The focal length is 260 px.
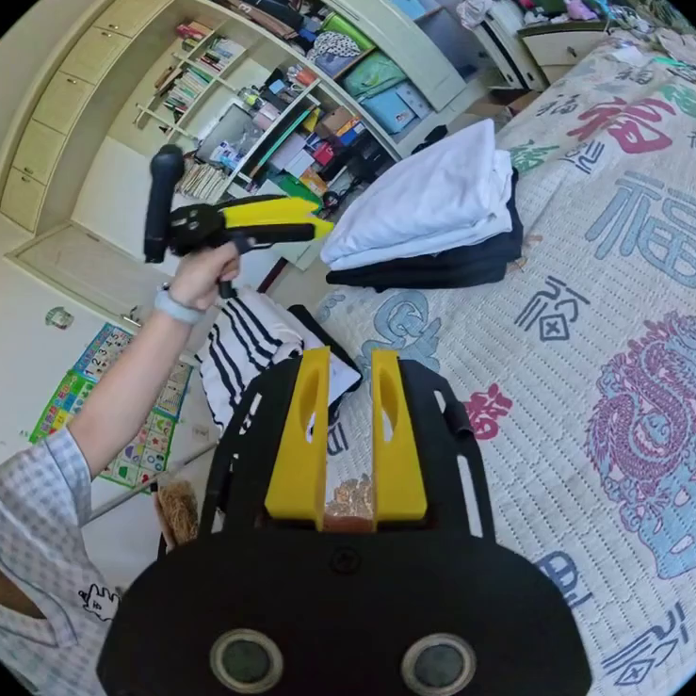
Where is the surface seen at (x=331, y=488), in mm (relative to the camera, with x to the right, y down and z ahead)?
(-25, 211, 365)

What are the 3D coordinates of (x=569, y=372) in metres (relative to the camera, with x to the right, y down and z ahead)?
(0.213, 0.021, 0.200)

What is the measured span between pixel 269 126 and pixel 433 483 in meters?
2.842

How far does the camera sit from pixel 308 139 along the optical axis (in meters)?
2.299

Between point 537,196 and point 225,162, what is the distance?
2.825 meters

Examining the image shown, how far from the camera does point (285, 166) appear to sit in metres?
2.320

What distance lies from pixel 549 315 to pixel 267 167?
9.436ft

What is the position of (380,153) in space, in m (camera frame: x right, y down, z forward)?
(0.300, -1.877, 2.159)

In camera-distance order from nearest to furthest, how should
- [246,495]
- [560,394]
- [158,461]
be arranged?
1. [246,495]
2. [560,394]
3. [158,461]

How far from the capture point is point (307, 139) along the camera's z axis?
2293 millimetres

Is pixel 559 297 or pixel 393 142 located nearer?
pixel 559 297

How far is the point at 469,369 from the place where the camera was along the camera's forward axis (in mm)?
290

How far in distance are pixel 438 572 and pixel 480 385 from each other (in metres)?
0.263

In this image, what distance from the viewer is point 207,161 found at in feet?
6.762

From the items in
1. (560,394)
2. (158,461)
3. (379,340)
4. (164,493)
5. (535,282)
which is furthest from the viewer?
(158,461)

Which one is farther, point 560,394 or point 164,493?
point 164,493

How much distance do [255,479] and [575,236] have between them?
0.397 meters

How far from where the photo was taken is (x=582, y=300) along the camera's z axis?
0.212 metres

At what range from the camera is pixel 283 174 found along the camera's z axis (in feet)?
7.821

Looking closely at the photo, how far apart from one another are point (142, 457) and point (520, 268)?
7.544 feet

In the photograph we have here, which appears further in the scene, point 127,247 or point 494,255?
point 127,247

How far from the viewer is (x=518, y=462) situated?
0.201 m

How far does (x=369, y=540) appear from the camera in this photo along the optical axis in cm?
4.7
